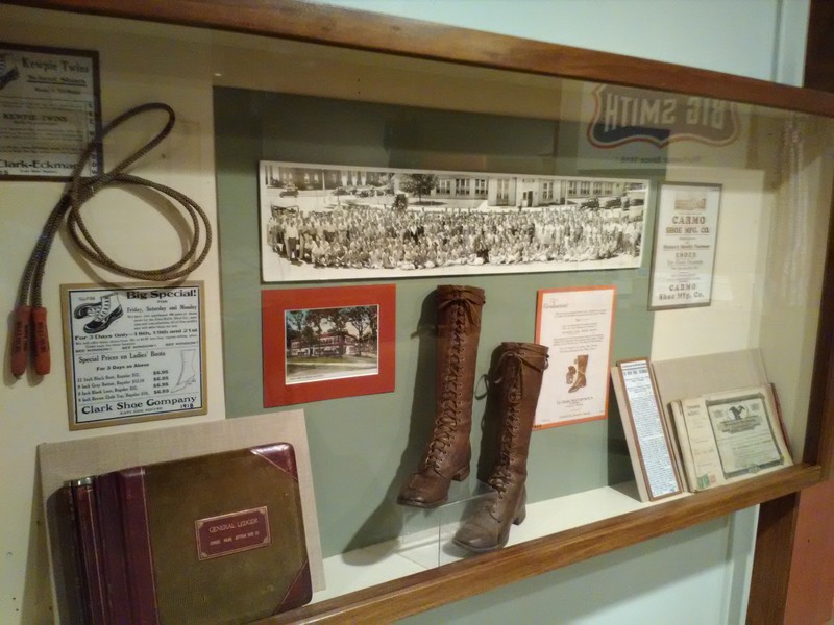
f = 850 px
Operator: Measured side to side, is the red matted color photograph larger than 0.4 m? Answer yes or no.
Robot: No
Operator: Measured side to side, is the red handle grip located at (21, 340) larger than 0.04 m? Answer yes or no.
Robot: No
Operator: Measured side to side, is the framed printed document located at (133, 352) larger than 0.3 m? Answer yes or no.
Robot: No
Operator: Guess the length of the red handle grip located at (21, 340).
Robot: 0.11 m
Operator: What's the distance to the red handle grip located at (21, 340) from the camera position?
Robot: 1.31 m
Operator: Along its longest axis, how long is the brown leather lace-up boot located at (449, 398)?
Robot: 0.42 m
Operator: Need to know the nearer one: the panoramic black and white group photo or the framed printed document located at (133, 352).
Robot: The framed printed document
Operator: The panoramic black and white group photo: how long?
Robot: 0.73 m
